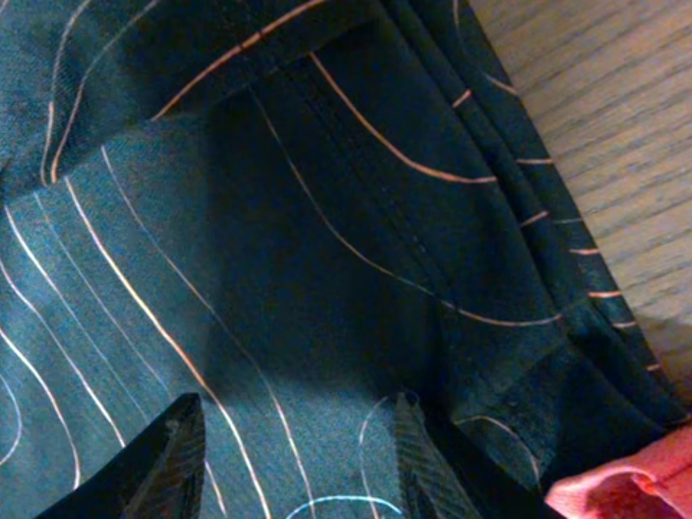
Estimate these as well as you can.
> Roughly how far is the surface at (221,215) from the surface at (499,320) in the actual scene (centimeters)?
I get 5.6 cm.
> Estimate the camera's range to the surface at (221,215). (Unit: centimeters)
Depth: 9.0 cm.
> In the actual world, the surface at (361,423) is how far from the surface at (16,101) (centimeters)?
Close to 9.6 cm.
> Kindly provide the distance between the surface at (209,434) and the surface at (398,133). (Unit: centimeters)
Best guess: 7.7 cm.
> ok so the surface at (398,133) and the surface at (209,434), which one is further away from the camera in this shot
It's the surface at (209,434).
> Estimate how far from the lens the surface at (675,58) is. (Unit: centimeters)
Maybe 7.7 cm.
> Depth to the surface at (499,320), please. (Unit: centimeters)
The camera is 8.9 cm from the surface at (499,320).
